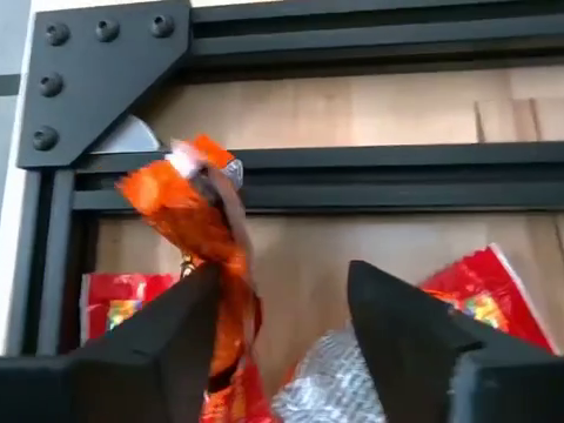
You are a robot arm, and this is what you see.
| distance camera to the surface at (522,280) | 133 mm |
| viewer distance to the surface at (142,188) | 83 mm |
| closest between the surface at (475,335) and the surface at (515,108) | the surface at (475,335) |
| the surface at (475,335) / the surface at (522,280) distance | 83 mm |
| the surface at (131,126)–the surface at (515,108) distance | 137 mm |
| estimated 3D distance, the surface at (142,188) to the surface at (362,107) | 93 mm |
